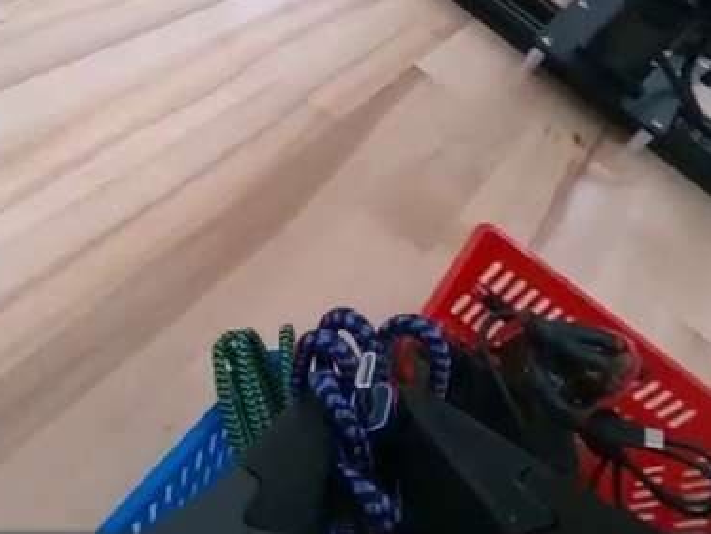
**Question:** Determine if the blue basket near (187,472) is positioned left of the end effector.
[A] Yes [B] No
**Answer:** [A]

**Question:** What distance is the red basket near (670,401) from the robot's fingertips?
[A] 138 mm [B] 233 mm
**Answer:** [B]

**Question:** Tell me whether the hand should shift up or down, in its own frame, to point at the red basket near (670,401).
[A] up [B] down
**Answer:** [B]

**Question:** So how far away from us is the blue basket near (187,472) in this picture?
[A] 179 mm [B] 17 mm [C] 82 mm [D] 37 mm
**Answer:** [A]

